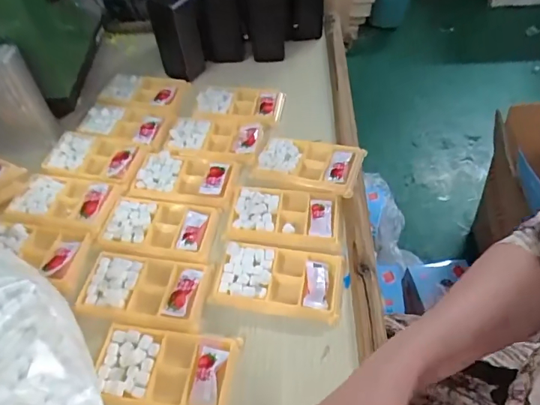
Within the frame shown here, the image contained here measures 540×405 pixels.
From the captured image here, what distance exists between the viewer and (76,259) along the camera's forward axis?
1.602 ft

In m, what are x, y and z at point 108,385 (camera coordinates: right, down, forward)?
(-0.150, 0.170, 0.397)

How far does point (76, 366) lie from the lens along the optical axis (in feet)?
1.052

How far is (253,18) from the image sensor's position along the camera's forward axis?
0.712 m

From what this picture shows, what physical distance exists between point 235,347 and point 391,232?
0.860m

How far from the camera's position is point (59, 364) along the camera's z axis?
314 mm

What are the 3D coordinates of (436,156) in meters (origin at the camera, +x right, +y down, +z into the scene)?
(0.552, -0.153, 1.420)

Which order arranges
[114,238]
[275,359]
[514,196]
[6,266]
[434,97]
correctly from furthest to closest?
[434,97] > [514,196] > [114,238] > [275,359] > [6,266]

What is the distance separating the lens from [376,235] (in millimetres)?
1158

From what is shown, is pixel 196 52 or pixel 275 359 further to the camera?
pixel 196 52

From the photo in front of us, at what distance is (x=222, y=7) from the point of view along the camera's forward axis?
2.249ft

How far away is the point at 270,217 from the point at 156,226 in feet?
0.449

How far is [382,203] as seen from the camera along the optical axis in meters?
1.229

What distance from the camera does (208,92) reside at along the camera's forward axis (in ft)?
2.171

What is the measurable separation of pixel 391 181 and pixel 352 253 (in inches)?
36.73

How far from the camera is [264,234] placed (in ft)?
1.635

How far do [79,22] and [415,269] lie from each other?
875 millimetres

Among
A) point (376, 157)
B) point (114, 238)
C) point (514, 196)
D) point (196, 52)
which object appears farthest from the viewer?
point (376, 157)

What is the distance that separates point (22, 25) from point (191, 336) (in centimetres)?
42.5

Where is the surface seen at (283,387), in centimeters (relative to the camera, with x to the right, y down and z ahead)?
(1.3, 17.3, 40.0)

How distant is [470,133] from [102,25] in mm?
1226

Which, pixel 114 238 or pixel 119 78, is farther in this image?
pixel 119 78

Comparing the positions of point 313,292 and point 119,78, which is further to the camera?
point 119,78
